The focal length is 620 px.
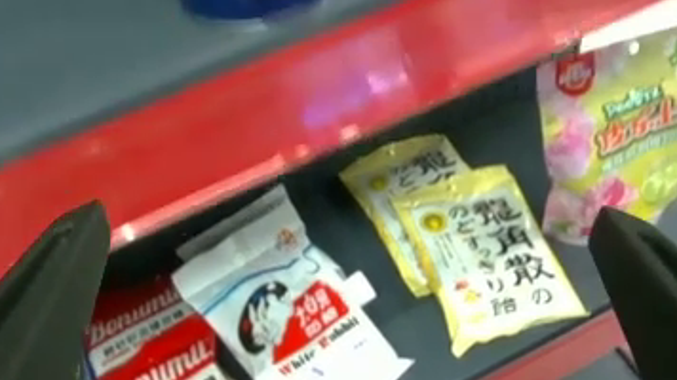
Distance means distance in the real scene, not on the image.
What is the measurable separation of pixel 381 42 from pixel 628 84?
39.1 cm

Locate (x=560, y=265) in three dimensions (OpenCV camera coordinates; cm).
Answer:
(21.8, 7.6, 62.8)

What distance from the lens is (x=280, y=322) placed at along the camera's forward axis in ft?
1.873

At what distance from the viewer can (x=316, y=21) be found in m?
0.231

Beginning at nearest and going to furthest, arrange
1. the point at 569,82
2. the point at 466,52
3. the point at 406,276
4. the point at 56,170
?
the point at 56,170
the point at 466,52
the point at 569,82
the point at 406,276

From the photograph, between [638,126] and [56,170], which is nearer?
[56,170]

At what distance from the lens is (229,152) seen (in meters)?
0.229

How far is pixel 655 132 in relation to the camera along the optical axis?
0.579 meters

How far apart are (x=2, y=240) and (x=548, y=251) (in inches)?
20.69

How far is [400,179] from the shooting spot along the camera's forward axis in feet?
2.288

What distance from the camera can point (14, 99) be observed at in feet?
0.745

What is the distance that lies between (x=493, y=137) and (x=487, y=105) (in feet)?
0.159

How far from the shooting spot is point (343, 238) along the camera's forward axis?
676 mm

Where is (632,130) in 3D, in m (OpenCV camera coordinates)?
(0.256, -0.050, 0.572)

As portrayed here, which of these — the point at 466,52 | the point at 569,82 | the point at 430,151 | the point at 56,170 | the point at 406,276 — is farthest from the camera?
the point at 430,151

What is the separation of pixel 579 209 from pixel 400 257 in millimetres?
176

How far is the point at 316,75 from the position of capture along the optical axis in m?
0.233

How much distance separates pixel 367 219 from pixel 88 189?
491 mm

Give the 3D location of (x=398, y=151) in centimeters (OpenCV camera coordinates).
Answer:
(6.7, -4.2, 73.1)

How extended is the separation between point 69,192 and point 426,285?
45.6cm

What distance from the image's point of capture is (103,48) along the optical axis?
0.788 ft

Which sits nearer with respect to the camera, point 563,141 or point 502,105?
point 563,141

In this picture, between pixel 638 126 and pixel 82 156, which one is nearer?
pixel 82 156
